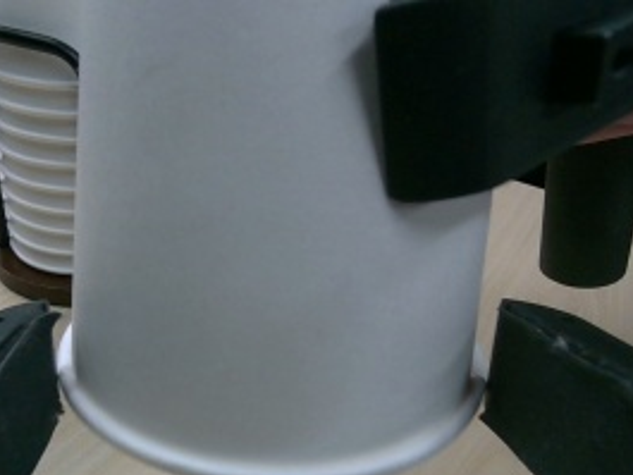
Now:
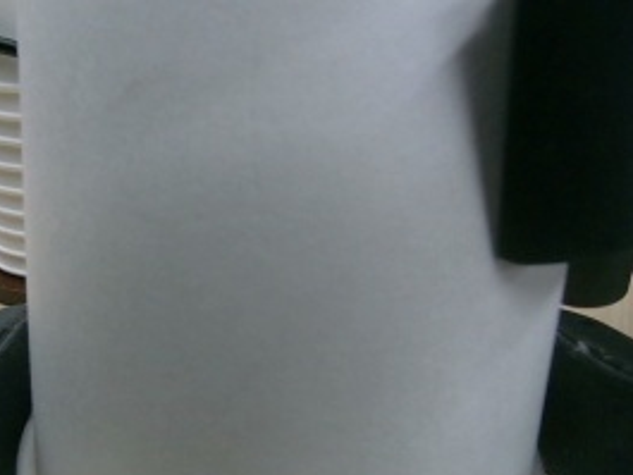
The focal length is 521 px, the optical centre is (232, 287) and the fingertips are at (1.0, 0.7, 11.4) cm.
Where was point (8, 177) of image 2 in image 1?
[36, 173]
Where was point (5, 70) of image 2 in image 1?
[37, 66]
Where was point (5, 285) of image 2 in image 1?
[33, 280]
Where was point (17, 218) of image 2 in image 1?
[45, 213]
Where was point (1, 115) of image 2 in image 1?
[30, 111]
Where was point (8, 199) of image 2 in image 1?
[37, 194]
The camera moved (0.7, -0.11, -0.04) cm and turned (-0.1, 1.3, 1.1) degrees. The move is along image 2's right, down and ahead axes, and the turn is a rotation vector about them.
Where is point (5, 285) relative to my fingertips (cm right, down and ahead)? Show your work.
In image 1: (33, 280)
Lens distortion: small
Corrected for the turn = (33, 280) rotated by (0.1, -1.3, -1.1) degrees = (19, 283)
Disparity in x = 19 − 5 = 14 px
Pixels from centre = 19 − 232 = -213 px
Depth = (focal length × move right − pixels from centre × move ahead) / disparity = (521 × 0.7 − (-213) × (-0.04)) / 14 = (364.7 − 8.52) / 14 = 356.18 / 14 = 25.4 cm
Right of the camera = (x − centre x) × depth / focal length = (5 − 232) × 25.4 / 521 = -11.1 cm
Down from the camera = (y − centre y) × depth / focal length = (285 − 287) × 25.4 / 521 = -0.1 cm
Offset = (right, down, depth) − fingertips = (-11.1, -0.1, 25.4) − (1.0, 0.7, 11.4) = (-12.1, -0.8, 14.0) cm
Between the fingers? no
